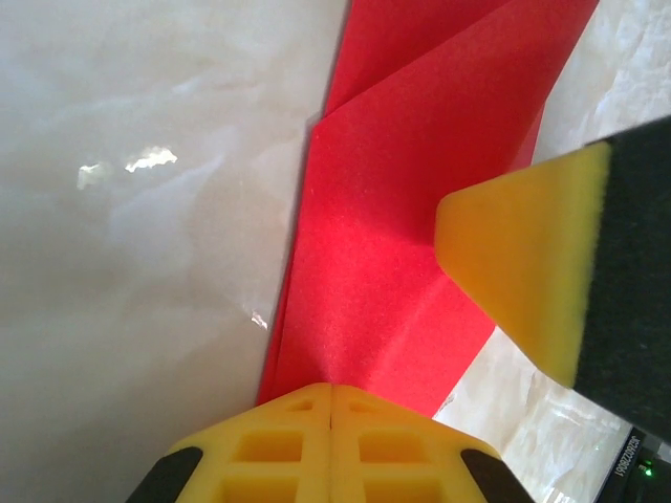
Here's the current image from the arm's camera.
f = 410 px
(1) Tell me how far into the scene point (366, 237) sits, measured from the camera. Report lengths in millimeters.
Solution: 94 mm.
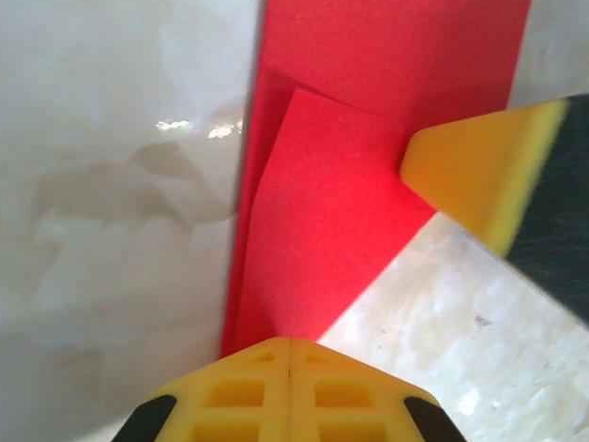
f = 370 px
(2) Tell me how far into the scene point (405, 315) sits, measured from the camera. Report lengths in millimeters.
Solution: 131 mm.
